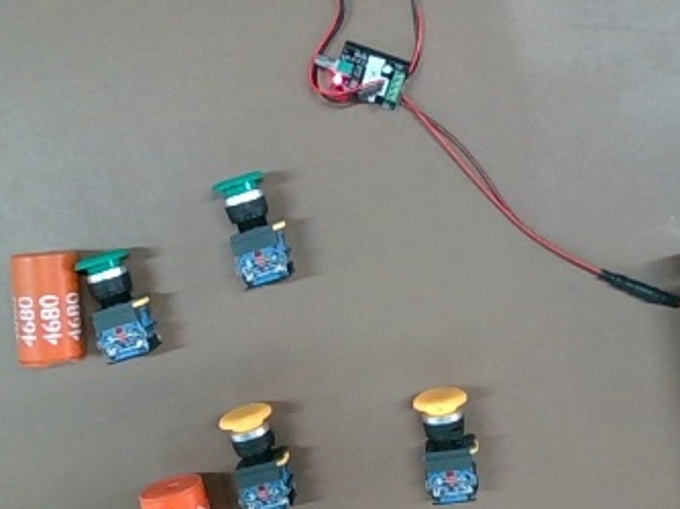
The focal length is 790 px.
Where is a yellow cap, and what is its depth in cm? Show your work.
Position in the image: (436, 402)
Edge pixels: (414, 402), (465, 402)
Apparent size = 465 - 414 = 51 px
True size ≈ 3.6 cm
Distance from the camera = focal length · true size / apparent size = 790 · 3.6 / 51 = 55.8 cm
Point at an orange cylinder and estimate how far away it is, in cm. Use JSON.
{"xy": [174, 503], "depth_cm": 55.9}
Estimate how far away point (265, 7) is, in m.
0.560
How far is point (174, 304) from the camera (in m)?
0.587
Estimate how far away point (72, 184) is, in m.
0.582
